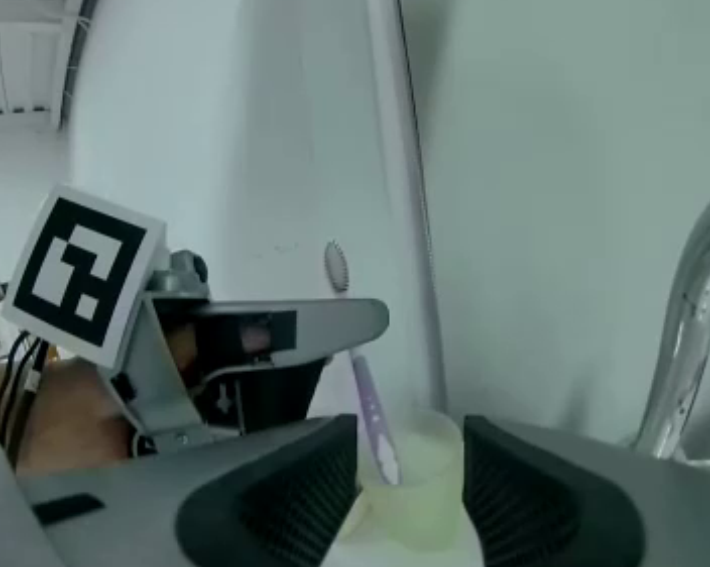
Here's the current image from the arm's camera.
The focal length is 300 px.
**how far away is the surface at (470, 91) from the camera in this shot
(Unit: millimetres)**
Close to 301 mm.

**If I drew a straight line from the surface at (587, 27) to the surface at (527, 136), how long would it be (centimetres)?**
~14.3 cm

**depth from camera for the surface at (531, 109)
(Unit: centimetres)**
Roughly 26.5 cm.

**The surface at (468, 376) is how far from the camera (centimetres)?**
I'd estimate 39.9 cm.

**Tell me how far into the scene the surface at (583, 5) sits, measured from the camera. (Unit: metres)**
It's about 0.190 m away.

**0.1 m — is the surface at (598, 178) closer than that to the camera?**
no

